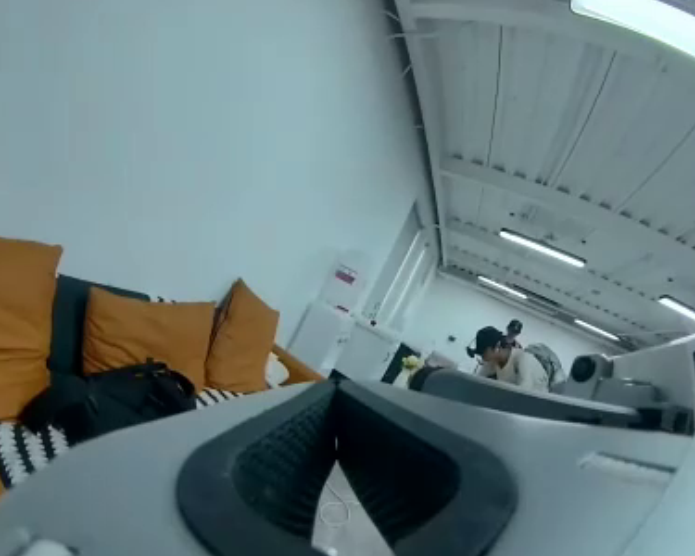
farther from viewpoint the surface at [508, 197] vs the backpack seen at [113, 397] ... the surface at [508, 197]
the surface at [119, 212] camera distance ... 2.5ft
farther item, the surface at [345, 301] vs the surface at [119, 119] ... the surface at [345, 301]
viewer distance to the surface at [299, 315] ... 6.7ft
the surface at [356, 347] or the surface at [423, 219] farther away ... the surface at [423, 219]
